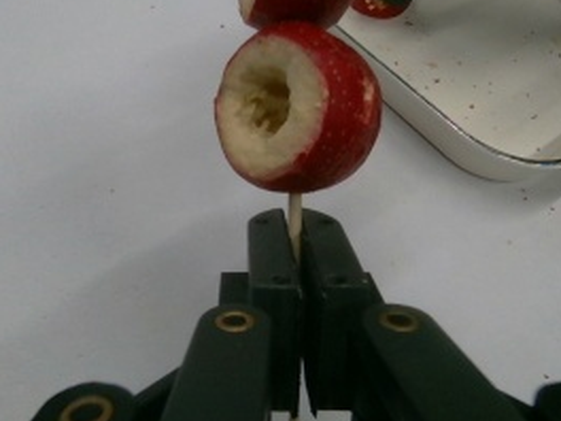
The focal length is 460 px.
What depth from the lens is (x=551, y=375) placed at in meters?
0.135

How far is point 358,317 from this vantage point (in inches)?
2.90

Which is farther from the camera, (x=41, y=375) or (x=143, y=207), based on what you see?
(x=143, y=207)

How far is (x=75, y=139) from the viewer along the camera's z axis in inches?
6.07

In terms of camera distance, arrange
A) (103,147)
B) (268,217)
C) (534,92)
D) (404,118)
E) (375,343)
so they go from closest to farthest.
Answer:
(375,343), (268,217), (103,147), (404,118), (534,92)

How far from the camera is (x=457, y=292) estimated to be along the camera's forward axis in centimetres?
14.4

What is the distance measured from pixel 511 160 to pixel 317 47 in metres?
0.100

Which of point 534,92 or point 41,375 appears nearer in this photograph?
point 41,375

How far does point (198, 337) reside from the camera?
0.066 meters

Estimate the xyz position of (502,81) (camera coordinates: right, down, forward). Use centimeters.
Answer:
(9.0, -5.2, 19.7)

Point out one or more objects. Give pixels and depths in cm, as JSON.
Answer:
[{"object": "stick", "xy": [296, 222], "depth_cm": 9.3}]

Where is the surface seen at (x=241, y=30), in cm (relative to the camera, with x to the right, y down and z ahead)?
(-1.7, -7.6, 19.7)

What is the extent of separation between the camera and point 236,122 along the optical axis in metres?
0.084

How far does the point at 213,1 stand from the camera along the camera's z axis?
20.5 centimetres

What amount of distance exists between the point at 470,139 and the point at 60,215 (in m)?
0.132

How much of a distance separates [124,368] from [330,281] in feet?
0.232

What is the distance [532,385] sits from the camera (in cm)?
13.2

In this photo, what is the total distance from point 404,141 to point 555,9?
124 millimetres
